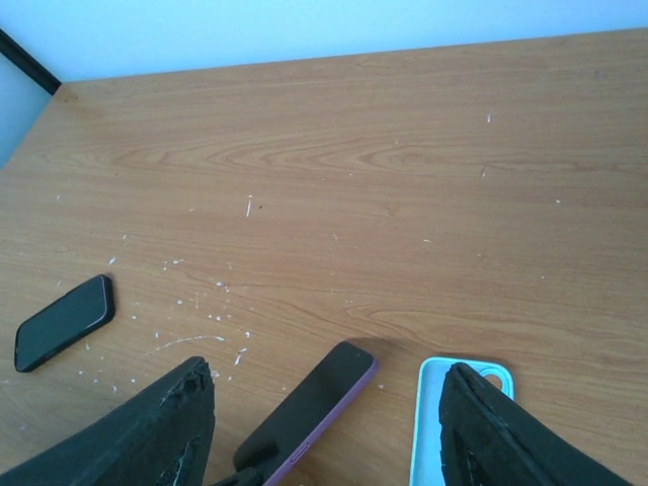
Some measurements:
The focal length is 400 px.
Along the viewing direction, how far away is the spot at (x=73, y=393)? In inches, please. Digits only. 18.7
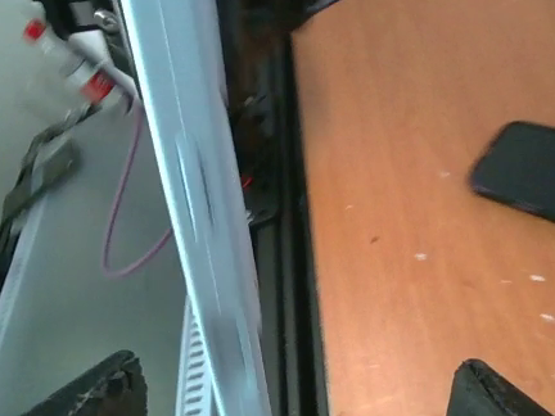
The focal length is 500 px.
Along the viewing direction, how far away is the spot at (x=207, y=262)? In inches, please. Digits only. 3.7
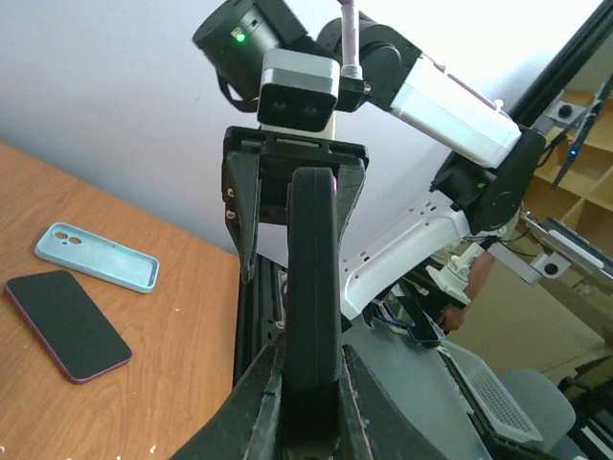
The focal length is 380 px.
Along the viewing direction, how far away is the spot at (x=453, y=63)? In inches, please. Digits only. 27.0
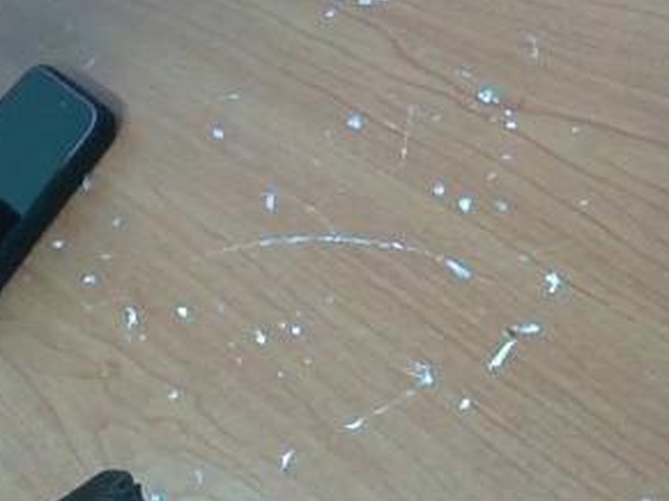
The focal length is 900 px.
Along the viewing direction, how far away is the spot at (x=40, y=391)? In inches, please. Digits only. 15.3
